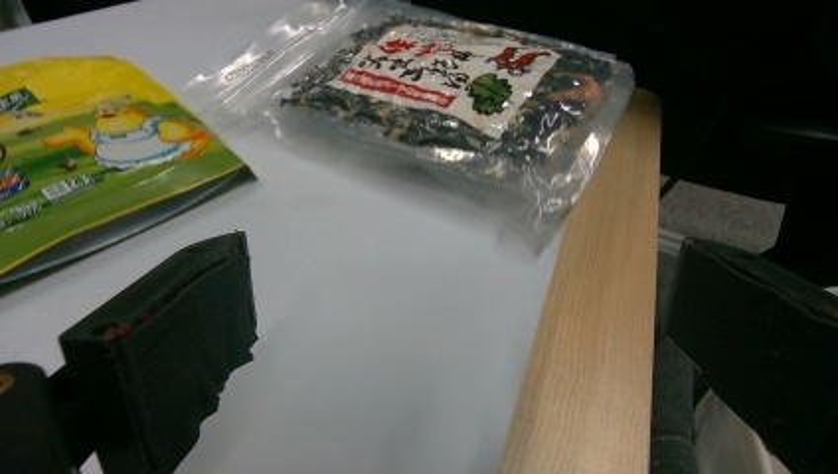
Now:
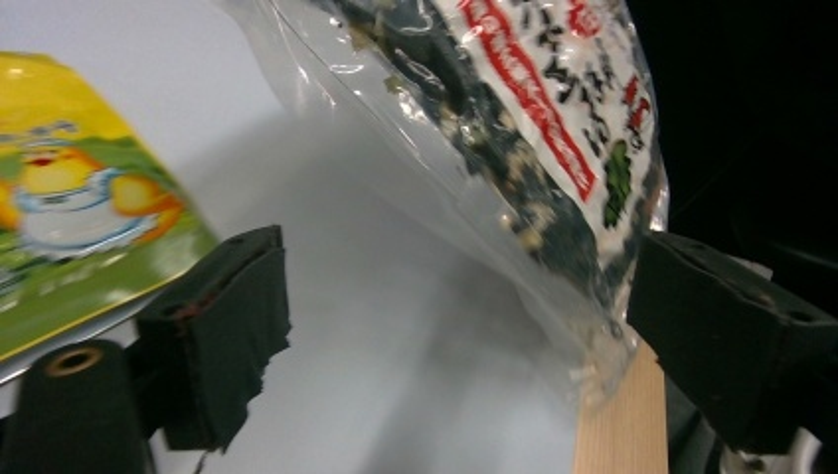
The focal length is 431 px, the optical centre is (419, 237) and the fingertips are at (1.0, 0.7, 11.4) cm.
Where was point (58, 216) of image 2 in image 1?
[120, 145]
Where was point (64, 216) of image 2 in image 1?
[124, 145]
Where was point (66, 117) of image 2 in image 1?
[125, 91]
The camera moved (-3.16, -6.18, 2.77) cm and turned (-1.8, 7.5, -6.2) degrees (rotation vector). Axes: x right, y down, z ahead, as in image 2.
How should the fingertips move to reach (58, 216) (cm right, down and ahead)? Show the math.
Match in image 1: (120, 145)
Lens distortion: small
With the camera's turn undone = (120, 145) rotated by (1.8, -7.5, 6.2) degrees = (39, 81)
Shift in y = 81 - 216 = -135 px
Pixels from centre = 81 - 237 = -156 px
Depth = (focal length * move down - pixels from centre * move ahead) / shift = (431 * (-6.18) - (-156) * 2.77) / (-135) = (-2663.58 - (-432.12)) / (-135) = -2231.46 / (-135) = 16.5 cm
Right of the camera ≈ -14.0 cm
Down from the camera ≈ -0.8 cm
Offset = (right, down, depth) - fingertips = (-14.0, -0.8, 16.5) - (1.0, 0.7, 11.4) = (-15.0, -1.5, 5.1) cm
Between the fingers? no
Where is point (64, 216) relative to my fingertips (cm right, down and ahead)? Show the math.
Match in image 1: (124, 145)
Lens distortion: small
With the camera's turn undone = (124, 145) rotated by (1.8, -7.5, 6.2) degrees = (44, 82)
Shift in y = 82 - 216 = -134 px
Pixels from centre = 82 - 237 = -155 px
Depth = (focal length * move down - pixels from centre * move ahead) / shift = (431 * (-6.18) - (-155) * 2.77) / (-134) = (-2663.58 - (-429.35)) / (-134) = -2234.23 / (-134) = 16.7 cm
Right of the camera ≈ -14.0 cm
Down from the camera ≈ -0.8 cm
Offset = (right, down, depth) - fingertips = (-14.0, -0.8, 16.7) - (1.0, 0.7, 11.4) = (-15.0, -1.5, 5.3) cm
Between the fingers? no
